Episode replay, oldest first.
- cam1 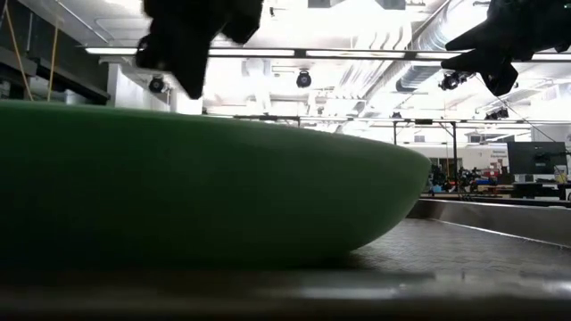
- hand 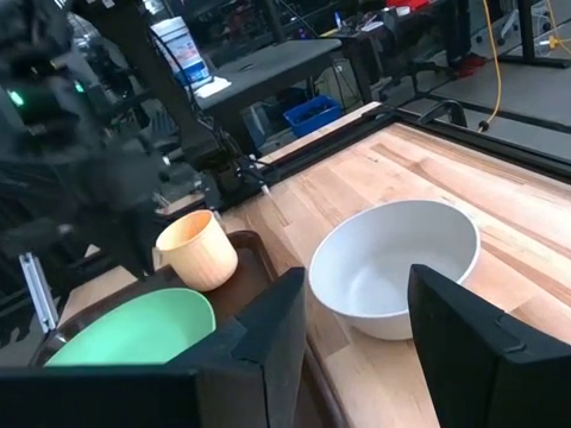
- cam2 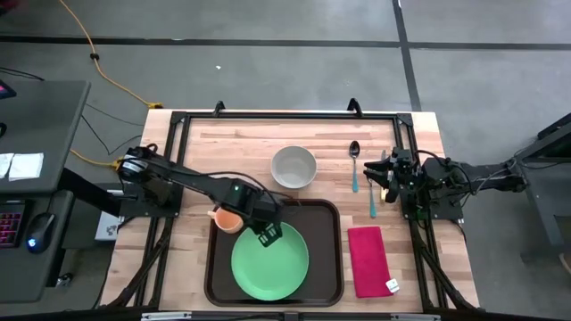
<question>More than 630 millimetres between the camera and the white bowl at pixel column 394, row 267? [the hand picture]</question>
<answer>No</answer>
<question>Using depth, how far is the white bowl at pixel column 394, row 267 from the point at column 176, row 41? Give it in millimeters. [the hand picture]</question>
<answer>1178</answer>
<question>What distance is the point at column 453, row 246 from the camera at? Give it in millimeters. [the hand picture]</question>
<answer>387</answer>
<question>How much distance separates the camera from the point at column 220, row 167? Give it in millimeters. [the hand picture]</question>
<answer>763</answer>
